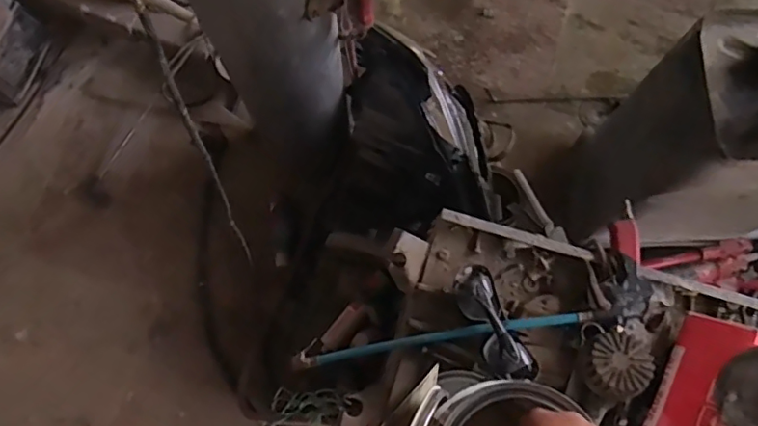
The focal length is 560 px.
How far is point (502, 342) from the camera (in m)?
0.618
